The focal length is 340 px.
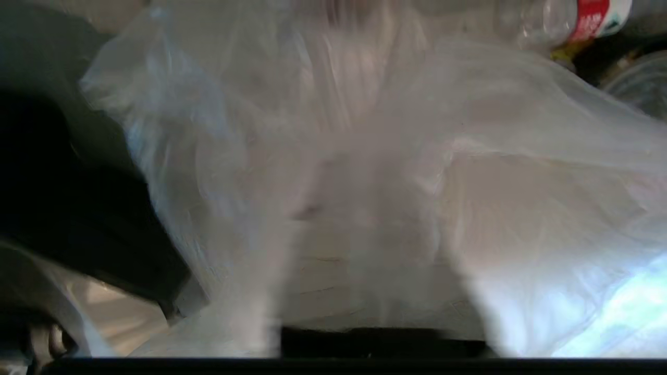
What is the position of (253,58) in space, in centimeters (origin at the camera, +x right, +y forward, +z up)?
(-10.0, 41.8, 16.3)

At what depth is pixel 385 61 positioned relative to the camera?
1.412 feet

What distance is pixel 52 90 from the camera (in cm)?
42.7

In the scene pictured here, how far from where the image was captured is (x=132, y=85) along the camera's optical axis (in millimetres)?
420

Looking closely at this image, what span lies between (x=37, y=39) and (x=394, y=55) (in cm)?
42.5

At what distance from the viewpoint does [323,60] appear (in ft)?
1.398

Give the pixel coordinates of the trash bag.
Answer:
(396,172)

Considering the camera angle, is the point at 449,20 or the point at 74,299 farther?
the point at 449,20

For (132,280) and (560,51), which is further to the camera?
(560,51)

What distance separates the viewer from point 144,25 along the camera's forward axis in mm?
394

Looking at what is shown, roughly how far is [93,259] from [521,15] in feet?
1.798

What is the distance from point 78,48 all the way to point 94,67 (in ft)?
0.082

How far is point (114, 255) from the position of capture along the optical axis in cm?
34.3

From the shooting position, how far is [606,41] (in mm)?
420

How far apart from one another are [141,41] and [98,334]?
33.7cm

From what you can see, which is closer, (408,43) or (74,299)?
(74,299)

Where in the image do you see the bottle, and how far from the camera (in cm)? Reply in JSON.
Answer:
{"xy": [588, 19], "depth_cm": 38.4}

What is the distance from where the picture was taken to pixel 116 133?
0.467 metres

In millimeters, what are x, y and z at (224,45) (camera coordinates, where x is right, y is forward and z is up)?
(-133, 409, 175)
